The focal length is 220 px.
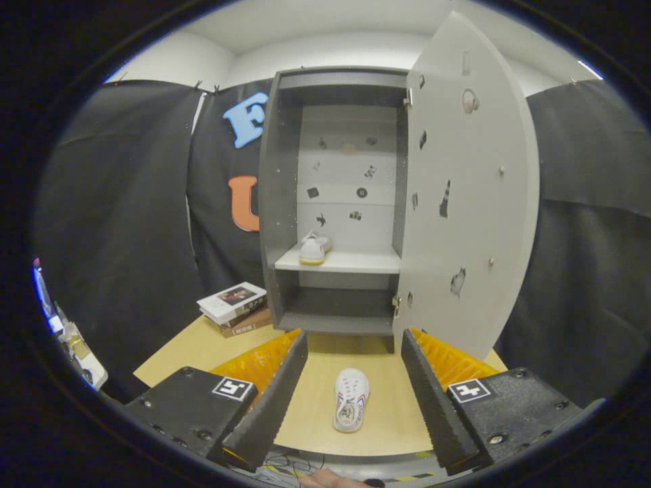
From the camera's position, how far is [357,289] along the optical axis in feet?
2.74

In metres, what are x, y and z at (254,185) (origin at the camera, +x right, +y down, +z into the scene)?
(-0.343, -0.316, 0.968)

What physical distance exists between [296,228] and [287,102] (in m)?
0.51

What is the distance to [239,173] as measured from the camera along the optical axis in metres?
0.96

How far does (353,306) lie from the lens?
0.71 m

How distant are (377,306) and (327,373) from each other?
12.18 inches

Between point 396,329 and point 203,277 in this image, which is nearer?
point 396,329

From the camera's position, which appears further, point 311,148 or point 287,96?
point 311,148

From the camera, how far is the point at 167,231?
2.865 feet

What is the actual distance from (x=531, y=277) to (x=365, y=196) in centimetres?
98.6

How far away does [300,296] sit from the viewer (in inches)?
30.68

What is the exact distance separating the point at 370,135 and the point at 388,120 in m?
0.10

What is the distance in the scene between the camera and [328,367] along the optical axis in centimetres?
54.4

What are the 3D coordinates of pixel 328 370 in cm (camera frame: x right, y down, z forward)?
(-0.4, 41.6, 52.8)

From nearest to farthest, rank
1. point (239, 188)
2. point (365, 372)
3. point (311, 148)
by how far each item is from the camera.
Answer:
1. point (365, 372)
2. point (311, 148)
3. point (239, 188)

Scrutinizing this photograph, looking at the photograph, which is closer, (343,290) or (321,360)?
(321,360)

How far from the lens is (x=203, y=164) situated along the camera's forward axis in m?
0.95

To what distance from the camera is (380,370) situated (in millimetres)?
514

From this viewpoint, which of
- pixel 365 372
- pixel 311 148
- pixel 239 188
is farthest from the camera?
pixel 239 188

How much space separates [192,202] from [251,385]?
3.899 feet

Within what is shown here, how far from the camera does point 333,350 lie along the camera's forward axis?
2.049 ft

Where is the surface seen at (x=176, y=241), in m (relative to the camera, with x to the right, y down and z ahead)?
(-0.771, -0.017, 0.927)

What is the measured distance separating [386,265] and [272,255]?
31.2cm
